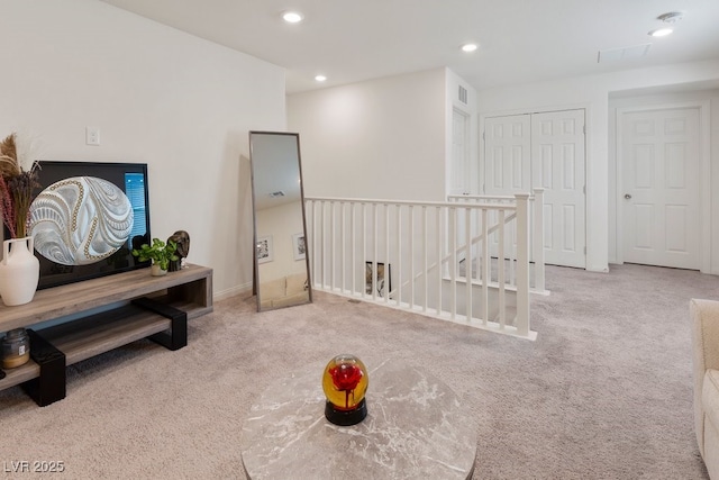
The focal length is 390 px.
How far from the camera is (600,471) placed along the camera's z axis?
1461 mm

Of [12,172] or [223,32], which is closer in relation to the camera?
[12,172]

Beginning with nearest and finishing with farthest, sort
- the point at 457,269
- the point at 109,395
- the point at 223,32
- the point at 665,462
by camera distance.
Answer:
the point at 665,462 < the point at 109,395 < the point at 223,32 < the point at 457,269

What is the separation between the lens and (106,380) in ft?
7.00

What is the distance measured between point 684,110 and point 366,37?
3919 mm

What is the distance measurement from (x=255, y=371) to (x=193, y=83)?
2.37 m

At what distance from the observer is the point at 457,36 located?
329cm

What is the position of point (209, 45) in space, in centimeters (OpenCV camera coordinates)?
(-127, -164, 331)

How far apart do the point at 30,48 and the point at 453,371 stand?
10.1 feet

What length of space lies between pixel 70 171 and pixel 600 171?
17.0 ft

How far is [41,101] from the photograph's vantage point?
2.35 m

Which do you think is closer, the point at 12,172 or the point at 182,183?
the point at 12,172

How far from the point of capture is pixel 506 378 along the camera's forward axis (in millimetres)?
2137

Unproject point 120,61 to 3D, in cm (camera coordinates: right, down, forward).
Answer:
(-165, -124, 272)

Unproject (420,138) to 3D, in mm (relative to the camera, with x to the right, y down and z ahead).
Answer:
(679, -1121, 4348)

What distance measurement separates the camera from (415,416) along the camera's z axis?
3.90 ft

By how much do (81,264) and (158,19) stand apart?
1.84 meters

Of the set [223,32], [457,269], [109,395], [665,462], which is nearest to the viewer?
[665,462]

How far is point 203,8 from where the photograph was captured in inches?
106

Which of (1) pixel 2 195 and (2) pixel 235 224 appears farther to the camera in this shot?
(2) pixel 235 224

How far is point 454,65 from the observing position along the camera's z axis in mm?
4113

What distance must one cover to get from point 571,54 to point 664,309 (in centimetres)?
250

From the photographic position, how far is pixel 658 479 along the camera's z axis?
1.42 m
